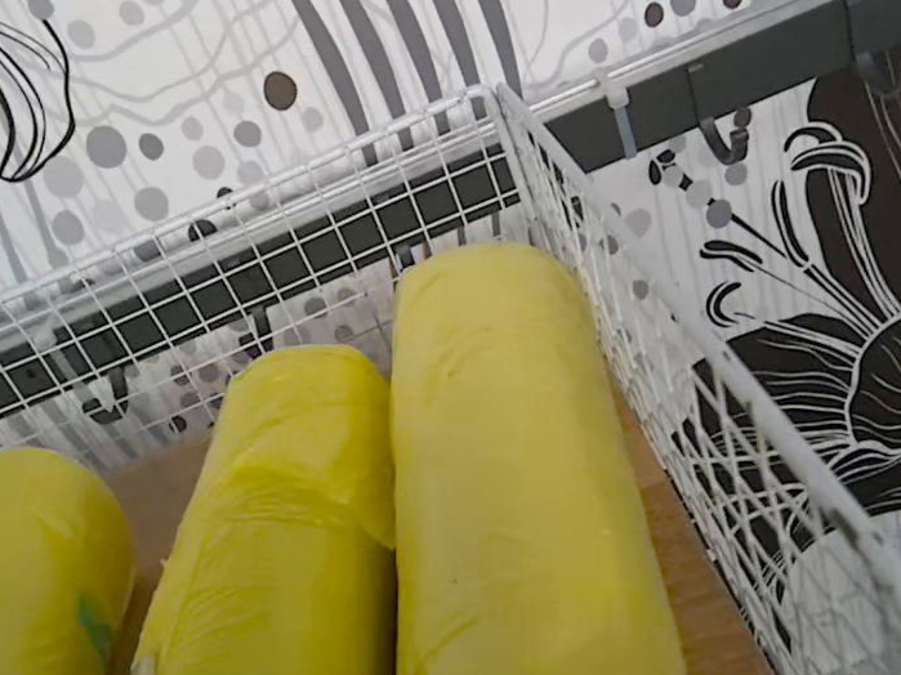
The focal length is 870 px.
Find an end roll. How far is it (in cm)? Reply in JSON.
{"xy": [522, 584], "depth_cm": 14.1}
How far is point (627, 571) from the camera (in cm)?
14.4
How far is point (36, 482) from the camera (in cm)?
22.5
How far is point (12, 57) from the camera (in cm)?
36.0
